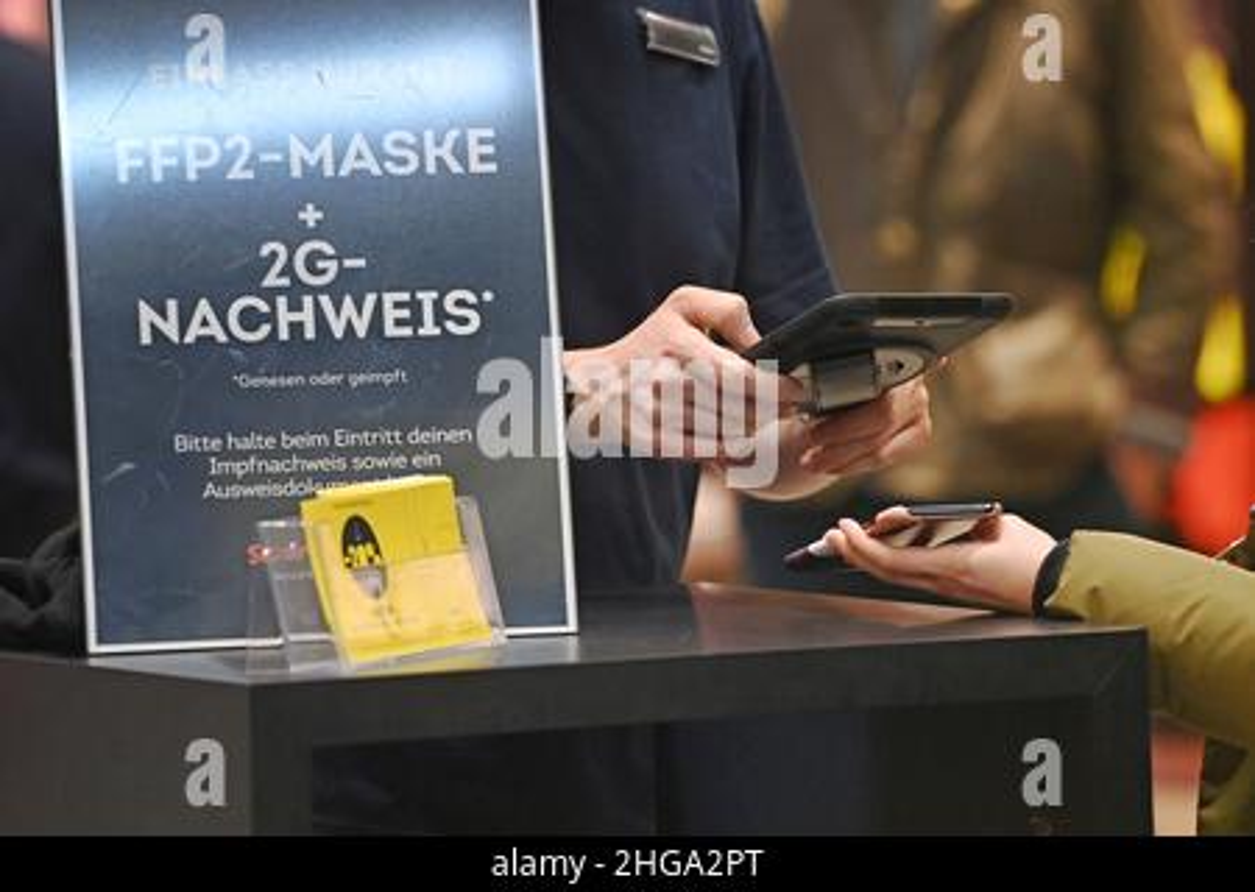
the yellow card holder at (x=380, y=592) observed depth ... 2.2 metres
the spot at (x=305, y=650) range from camera ... 2.2 metres
the spot at (x=868, y=310) camera range ... 2.4 metres
